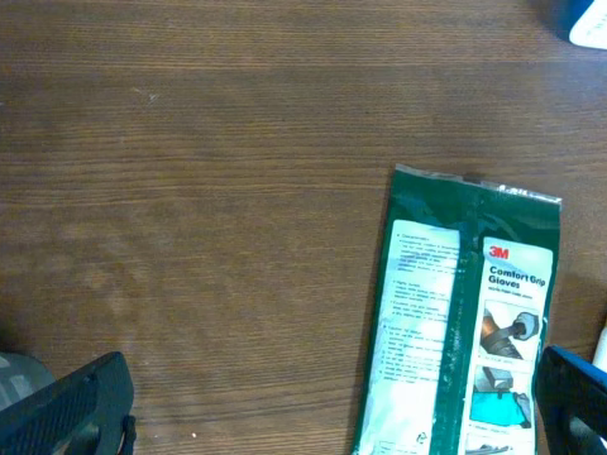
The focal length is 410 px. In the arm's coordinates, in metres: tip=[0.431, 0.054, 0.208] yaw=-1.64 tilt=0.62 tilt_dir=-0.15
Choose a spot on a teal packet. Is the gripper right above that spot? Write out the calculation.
Teal packet: pixel (471, 238)
Where the gripper would land: (317, 319)
Error right in the picture ≈ 0.117 m
Error up in the picture ≈ 0.062 m
Picture right, in the arm's axes = (cos(yaw), sin(yaw)) = (cos(-1.64), sin(-1.64)) = (-0.069, -0.998)
Picture up, in the arm's axes = (-sin(yaw), cos(yaw)) = (0.998, -0.069)
Move = error right · picture right + error up · picture up = 0.117 · (-0.069, -0.998) + 0.062 · (0.998, -0.069) = (0.054, -0.121) m
New position = tip + move = (0.431, 0.054) + (0.054, -0.121) = (0.485, -0.067) m
Distance to move = √(0.054² + (-0.121)²) = 0.133 m
Lined up (within 0.02 m)? 0.133 ≥ 0.02, so no
